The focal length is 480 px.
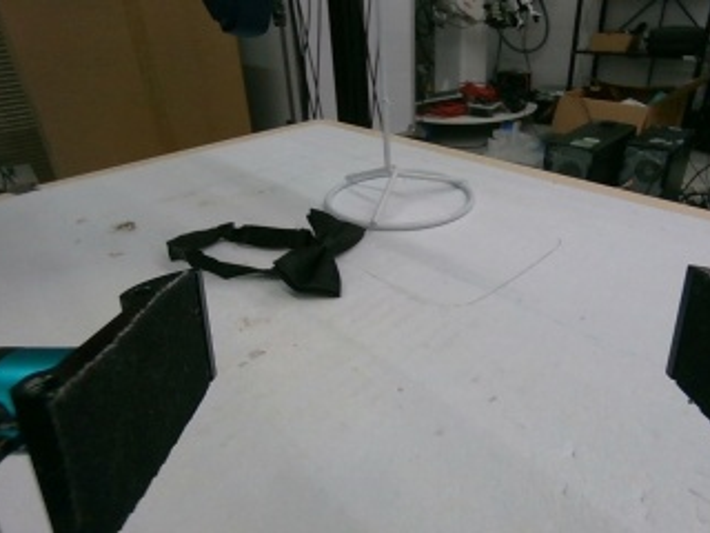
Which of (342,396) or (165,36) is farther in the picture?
(165,36)

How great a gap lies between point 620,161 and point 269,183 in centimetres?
147.5

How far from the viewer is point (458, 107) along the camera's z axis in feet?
9.564

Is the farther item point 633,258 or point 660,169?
point 660,169

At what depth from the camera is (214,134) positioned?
1.906 meters

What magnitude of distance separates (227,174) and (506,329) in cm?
39.0

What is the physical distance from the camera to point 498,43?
3209 millimetres

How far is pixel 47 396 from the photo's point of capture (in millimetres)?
48

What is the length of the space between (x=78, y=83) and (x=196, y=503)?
1715mm

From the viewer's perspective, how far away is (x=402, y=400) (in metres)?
0.230

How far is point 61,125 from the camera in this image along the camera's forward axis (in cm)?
156.7

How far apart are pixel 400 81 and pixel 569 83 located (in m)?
1.346

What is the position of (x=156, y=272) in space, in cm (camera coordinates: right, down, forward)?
(-14.4, 0.4, 36.3)

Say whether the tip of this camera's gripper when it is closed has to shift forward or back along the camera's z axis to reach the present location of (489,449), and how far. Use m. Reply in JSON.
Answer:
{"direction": "forward", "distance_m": 0.089}

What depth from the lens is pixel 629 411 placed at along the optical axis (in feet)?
0.690

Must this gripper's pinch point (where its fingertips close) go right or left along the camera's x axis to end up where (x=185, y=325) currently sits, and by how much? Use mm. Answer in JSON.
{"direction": "left", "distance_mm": 41}

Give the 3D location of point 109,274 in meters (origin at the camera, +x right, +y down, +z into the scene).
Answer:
(-0.178, 0.006, 0.364)

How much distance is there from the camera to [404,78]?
231.6 cm

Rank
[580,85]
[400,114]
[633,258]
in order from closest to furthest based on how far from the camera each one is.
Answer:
[633,258]
[400,114]
[580,85]

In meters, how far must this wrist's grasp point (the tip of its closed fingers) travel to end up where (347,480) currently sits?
0.118

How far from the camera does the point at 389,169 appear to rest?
442mm

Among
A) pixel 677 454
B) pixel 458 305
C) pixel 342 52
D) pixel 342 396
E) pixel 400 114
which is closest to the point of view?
pixel 677 454

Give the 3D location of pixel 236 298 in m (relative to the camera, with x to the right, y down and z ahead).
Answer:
(-0.077, 0.021, 0.322)

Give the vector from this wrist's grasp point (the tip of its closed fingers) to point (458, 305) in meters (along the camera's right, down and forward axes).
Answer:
(0.047, 0.018, 0.183)

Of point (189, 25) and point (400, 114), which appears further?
point (400, 114)

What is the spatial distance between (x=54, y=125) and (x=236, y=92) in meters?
0.637

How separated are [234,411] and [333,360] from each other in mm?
56
